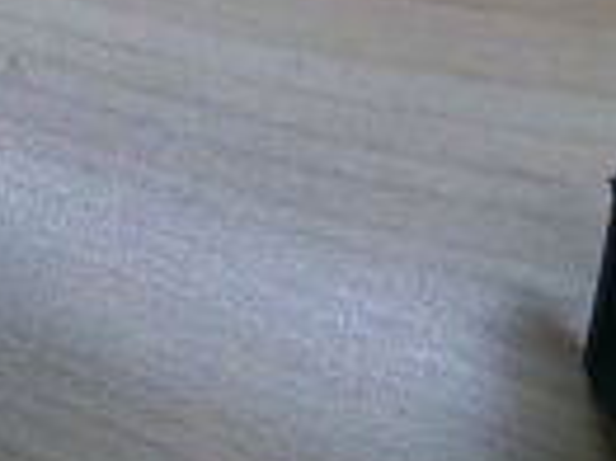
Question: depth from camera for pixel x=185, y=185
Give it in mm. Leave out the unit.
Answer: 115

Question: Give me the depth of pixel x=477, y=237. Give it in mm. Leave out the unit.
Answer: 117

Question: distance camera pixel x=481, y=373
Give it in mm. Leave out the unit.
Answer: 110

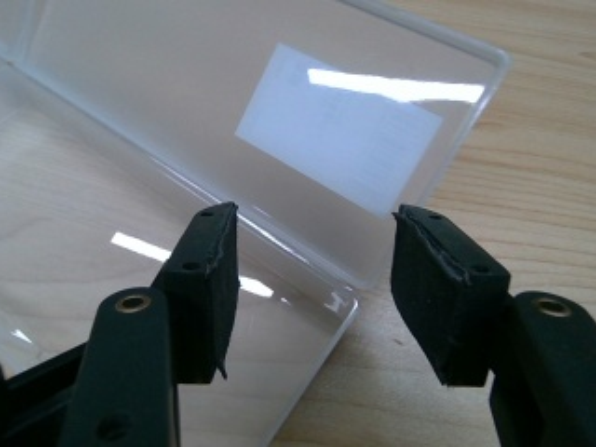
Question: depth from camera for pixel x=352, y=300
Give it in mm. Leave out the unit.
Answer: 135

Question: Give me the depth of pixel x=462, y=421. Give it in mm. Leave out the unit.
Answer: 118

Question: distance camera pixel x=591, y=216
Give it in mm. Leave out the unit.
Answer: 156

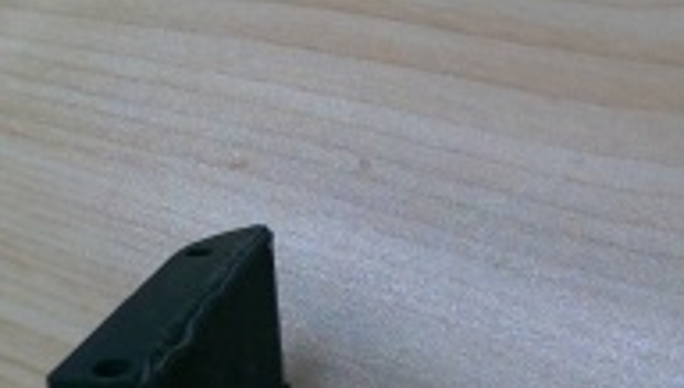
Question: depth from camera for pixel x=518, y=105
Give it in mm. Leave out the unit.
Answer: 127

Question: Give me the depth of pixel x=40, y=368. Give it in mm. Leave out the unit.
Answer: 114

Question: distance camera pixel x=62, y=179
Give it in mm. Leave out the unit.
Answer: 131

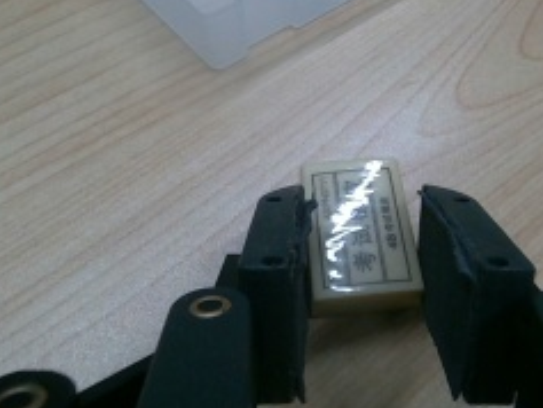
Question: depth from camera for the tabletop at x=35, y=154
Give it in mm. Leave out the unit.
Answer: 135

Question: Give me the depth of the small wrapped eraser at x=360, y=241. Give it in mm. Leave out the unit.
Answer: 92

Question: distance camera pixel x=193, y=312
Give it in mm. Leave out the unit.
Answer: 69

